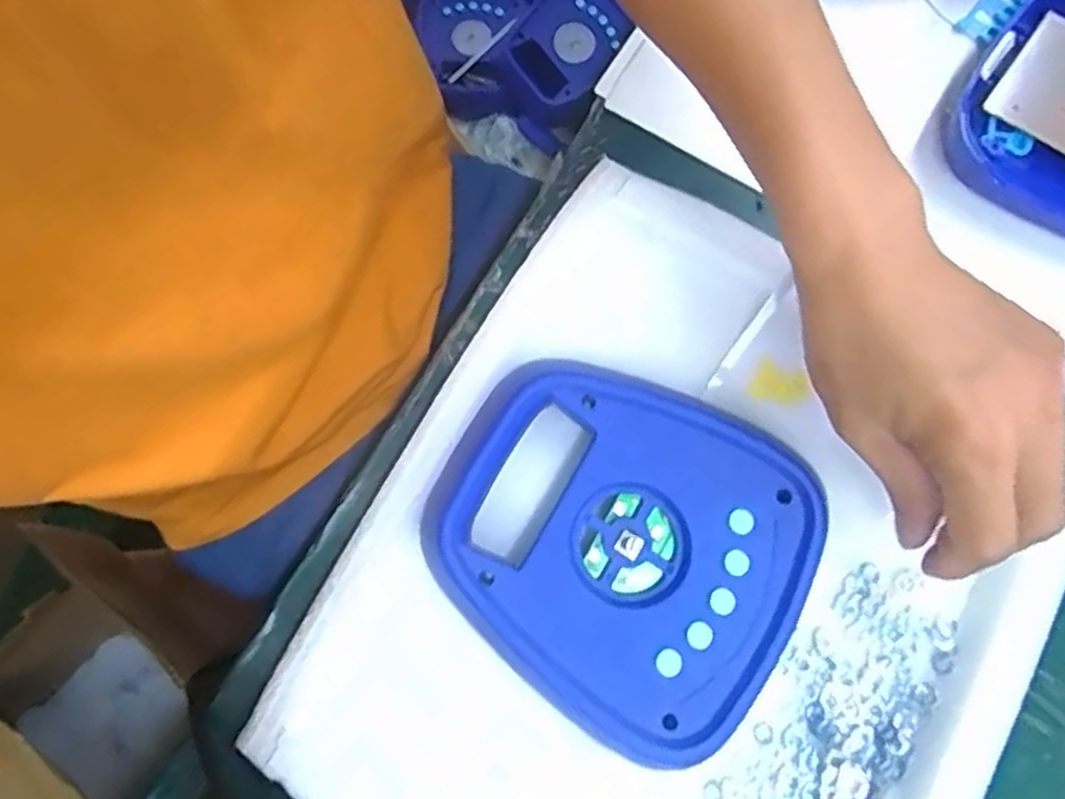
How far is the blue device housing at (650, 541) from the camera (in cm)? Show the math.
Opposite edges: (455, 452), (783, 647)
Actual span: about 18.5 cm
Span in pixels = sqrt((783 - 455)^2 + (647 - 452)^2) = 382 px
Focal length: about 750 px
Distance from the camera = focal length * actual span / span in pixels = 750 * 18.5 / 382 = 36.3 cm
